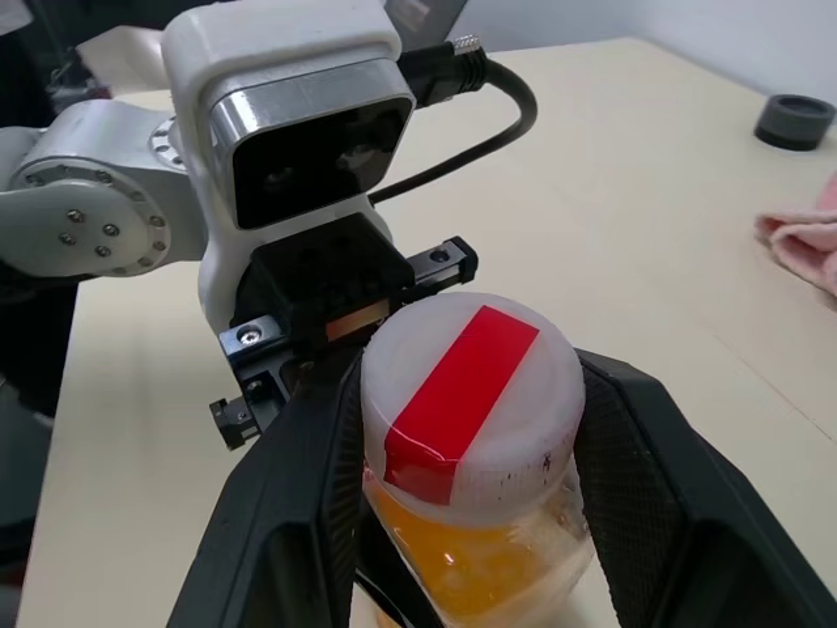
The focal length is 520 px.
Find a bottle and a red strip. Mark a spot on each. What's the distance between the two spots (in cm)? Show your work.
Bottle: at (472, 382), depth ≈ 8.6 cm
Red strip: at (428, 438), depth ≈ 8.0 cm
Gap in the image plane ≈ 1.1 cm
Depth gap = 8.6 - 8.0 = 0.6 cm
Distance = √(gap in the image plane² + depth gap²) = √(1.1² + 0.6²) = 1.3 cm
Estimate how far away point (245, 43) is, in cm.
10.1
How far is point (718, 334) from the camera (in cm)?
33.5
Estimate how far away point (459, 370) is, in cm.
8.8
